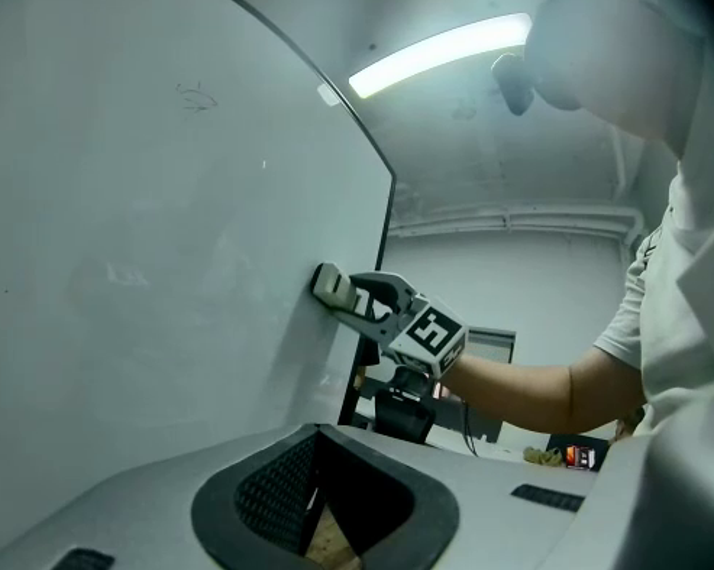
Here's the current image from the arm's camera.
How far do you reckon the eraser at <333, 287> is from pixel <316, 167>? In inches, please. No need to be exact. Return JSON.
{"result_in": 8}
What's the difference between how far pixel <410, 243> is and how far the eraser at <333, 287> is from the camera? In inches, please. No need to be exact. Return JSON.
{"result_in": 94}
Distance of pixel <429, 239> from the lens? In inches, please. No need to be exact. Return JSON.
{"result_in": 103}
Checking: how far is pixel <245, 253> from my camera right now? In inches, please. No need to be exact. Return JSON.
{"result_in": 9}
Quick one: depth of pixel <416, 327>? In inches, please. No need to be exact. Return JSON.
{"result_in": 11}
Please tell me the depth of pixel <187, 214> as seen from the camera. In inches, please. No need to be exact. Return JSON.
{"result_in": 7}
